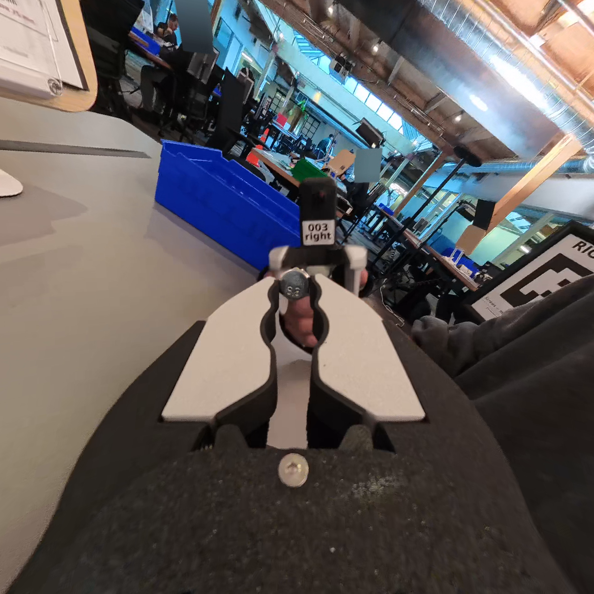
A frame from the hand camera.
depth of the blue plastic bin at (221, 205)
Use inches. Seen from the camera, the blue plastic bin at (221, 205) lies at a depth of 16.6 inches.
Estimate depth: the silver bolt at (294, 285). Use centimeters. The distance from the camera to the silver bolt at (294, 285) is 13.3 centimeters.
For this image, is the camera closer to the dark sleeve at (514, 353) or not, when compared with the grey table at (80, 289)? no
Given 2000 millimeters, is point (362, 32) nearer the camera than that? no
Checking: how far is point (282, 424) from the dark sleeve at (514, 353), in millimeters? Measured point to point, point (282, 424) and the dark sleeve at (514, 353) are 321 millimeters apart.
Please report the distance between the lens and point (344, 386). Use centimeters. Looking through the camera, point (344, 386) is about 7.0 centimeters away.
